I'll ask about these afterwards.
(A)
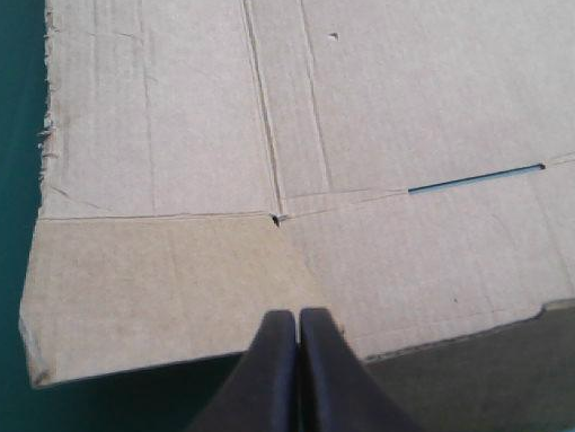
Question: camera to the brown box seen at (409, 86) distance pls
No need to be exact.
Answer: Close to 27 centimetres.

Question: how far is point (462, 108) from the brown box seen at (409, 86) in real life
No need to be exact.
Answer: Estimated: 3 centimetres.

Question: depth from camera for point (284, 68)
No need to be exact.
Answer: It's 28 centimetres away.

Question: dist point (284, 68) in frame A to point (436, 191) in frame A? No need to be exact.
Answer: roughly 10 centimetres

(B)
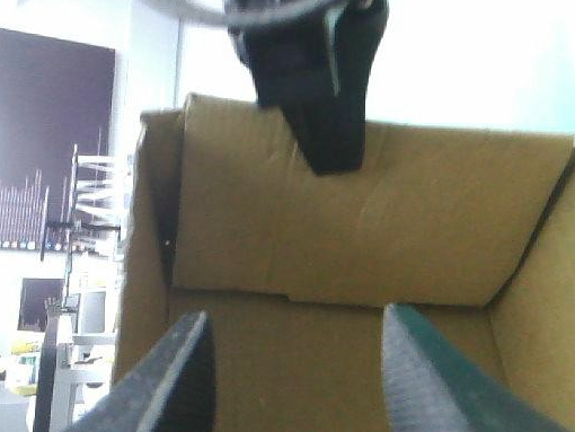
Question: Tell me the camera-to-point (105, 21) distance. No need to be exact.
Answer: Depth: 450 centimetres.

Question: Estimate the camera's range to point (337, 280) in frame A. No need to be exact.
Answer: I'd estimate 24 centimetres.

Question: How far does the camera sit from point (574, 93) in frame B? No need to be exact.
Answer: Its depth is about 26 centimetres.

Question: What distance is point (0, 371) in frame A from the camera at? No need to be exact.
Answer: 24 centimetres from the camera.

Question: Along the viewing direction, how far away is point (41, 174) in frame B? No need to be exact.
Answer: I'd say 442 centimetres.

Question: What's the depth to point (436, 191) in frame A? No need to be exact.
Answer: Roughly 25 centimetres from the viewpoint.

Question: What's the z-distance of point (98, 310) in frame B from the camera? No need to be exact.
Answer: Its depth is about 359 centimetres.

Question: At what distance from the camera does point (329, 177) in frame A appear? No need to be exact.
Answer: Around 25 centimetres.

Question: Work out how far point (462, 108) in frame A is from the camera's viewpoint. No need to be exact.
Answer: Point (462, 108) in frame A sits about 26 centimetres away.

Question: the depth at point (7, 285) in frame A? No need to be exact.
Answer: Depth: 25 centimetres.

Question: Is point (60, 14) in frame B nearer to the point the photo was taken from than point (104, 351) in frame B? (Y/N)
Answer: N

